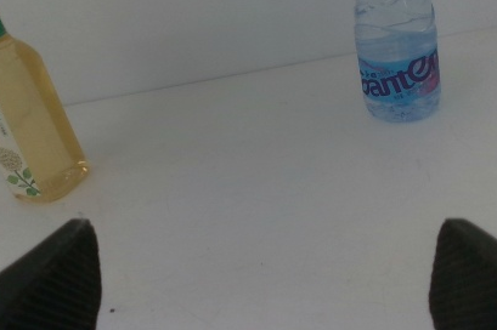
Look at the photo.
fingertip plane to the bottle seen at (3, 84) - 12.4 in.
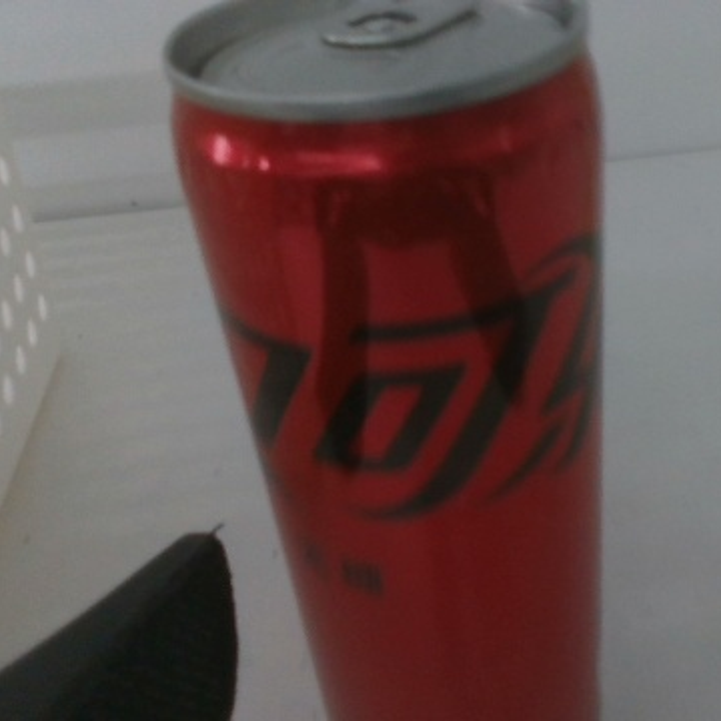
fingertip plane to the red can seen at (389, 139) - 0.7 in.
